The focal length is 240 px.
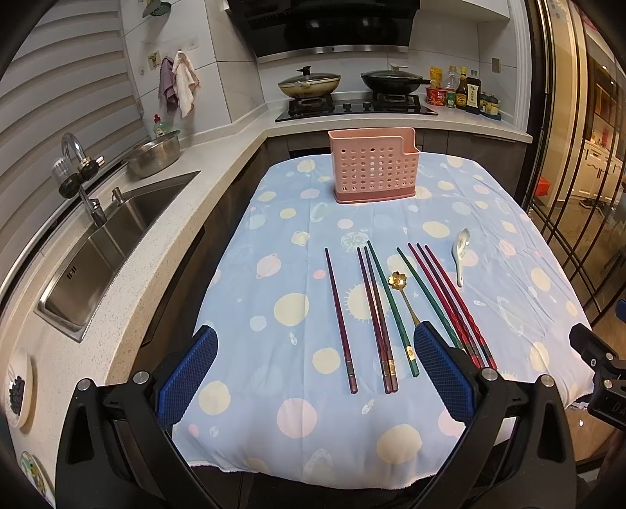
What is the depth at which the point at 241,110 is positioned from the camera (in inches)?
38.19

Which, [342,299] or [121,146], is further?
[121,146]

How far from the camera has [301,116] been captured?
96.3 cm

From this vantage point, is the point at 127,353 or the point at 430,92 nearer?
the point at 127,353

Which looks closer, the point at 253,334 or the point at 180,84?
the point at 253,334

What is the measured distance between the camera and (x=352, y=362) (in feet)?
0.865

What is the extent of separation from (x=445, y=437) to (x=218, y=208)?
0.641 metres

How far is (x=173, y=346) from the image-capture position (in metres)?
0.355

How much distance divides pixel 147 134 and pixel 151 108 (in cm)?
14.5

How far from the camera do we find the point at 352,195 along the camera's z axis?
494 millimetres

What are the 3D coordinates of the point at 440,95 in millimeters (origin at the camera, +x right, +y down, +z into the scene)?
(726, -908, 1014)

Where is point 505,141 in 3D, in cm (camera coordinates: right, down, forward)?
(92.3, -54.2, 78.6)

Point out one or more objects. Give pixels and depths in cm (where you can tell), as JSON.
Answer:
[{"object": "sink", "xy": [98, 255]}, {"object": "gold flower spoon", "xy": [403, 296], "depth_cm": 32.2}, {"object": "blue spotted cloth", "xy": [509, 282], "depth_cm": 30.0}]

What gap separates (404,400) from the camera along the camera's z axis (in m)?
0.219

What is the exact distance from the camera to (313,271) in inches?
14.76

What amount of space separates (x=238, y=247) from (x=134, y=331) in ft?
0.807

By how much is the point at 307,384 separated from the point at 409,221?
1.117ft

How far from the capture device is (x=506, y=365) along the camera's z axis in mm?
212
